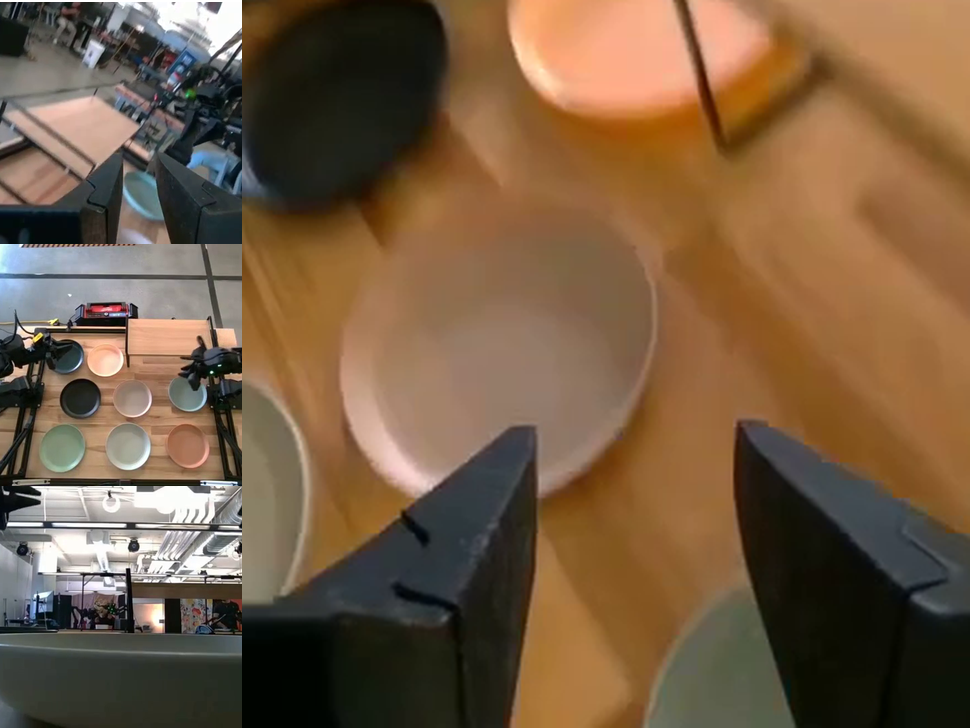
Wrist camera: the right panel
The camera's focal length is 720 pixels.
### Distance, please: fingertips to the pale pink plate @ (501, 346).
12.1in

